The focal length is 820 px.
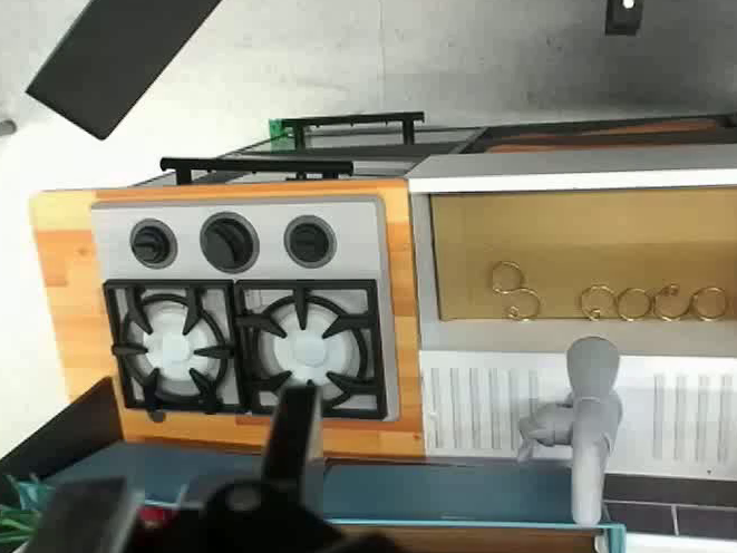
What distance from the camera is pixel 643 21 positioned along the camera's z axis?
1.25 meters

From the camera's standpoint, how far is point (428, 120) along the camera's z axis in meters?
1.39

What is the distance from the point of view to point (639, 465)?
2.528 feet

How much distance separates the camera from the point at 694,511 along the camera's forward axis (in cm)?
72.4

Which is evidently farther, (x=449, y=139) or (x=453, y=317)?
(x=449, y=139)

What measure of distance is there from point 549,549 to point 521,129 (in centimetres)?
71.2

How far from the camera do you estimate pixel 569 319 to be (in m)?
0.83

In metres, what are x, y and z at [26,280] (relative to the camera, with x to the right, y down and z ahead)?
(-0.706, 0.010, 1.742)

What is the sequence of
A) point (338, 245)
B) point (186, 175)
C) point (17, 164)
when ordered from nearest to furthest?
1. point (338, 245)
2. point (186, 175)
3. point (17, 164)

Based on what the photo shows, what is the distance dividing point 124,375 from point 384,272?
33.3 centimetres

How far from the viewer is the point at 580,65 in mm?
1294

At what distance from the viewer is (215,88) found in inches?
58.51

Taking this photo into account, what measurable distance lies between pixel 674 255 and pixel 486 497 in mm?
294

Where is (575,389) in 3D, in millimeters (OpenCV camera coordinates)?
(192, 105, 743)

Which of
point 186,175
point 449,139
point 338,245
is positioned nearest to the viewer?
point 338,245

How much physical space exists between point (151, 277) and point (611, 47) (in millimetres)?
810

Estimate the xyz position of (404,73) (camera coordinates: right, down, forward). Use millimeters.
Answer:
(61, -336, 1377)

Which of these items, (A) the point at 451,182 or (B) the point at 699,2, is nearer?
(A) the point at 451,182

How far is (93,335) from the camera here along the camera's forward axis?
920 mm

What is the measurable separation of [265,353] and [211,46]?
792 millimetres

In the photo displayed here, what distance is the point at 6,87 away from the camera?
64.17 inches

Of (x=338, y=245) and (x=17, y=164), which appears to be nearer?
(x=338, y=245)

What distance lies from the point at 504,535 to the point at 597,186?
341 mm
